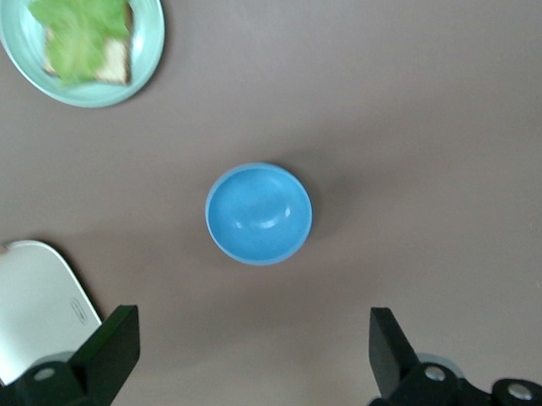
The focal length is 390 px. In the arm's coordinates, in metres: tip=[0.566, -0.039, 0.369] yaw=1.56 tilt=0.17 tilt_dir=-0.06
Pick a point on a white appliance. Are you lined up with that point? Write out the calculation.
White appliance: pixel (17, 300)
Going straight down, the gripper lands at: (274, 142)
Gap right in the image ≈ -0.309 m
Gap up in the image ≈ -0.162 m
Image right, in the arm's axes = (cos(yaw), sin(yaw)) = (cos(1.56), sin(1.56)) = (0.011, 1.000)
Image up, in the arm's axes = (-sin(yaw), cos(yaw)) = (-1.000, 0.011)
Move = gap right × image right + gap up × image up = -0.309 × (0.011, 1.000) + (-0.162) × (-1.000, 0.011) = (0.159, -0.311) m
Target = tip + move = (0.566, -0.039) + (0.159, -0.311) = (0.725, -0.350) m
Length of the move = √(0.159² + (-0.311)²) = 0.349 m
Lined up (within 0.02 m)? 0.349 ≥ 0.02, so no
